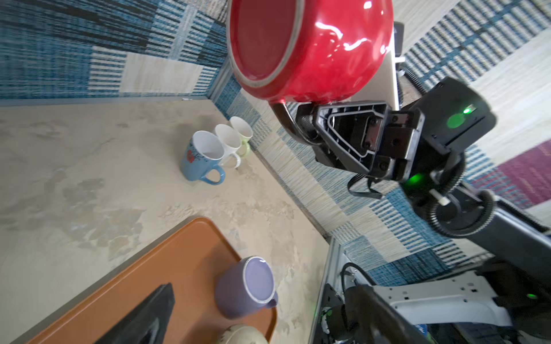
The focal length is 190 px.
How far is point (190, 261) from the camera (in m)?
0.374
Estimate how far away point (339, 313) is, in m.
0.447
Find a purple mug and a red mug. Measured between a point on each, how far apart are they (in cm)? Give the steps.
Purple mug: pixel (245, 291), depth ≈ 31.8 cm
Red mug: pixel (307, 49), depth ≈ 9.8 cm
Difference in the image plane ≈ 25.5 cm
Depth difference = 31.8 − 9.8 = 22.0 cm
Straight-line distance = √(difference in the image plane² + depth difference²) = √(25.5² + 22.0²) = 33.7 cm
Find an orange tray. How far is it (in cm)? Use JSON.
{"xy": [186, 262], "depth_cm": 36.8}
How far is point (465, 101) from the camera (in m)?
0.201
